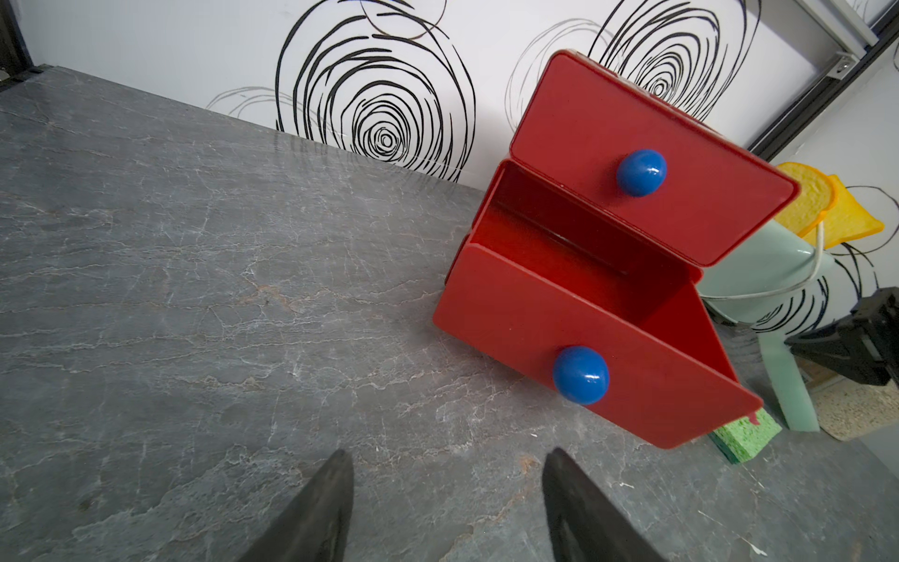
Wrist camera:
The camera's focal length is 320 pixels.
If the photo were rotated 180 degrees, which side of the round blue knob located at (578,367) would the light green sponge be on, right or left? -> left
If this photo were mirrored left-to-right, would the round blue knob then appear to the right of the light green sponge? -> yes
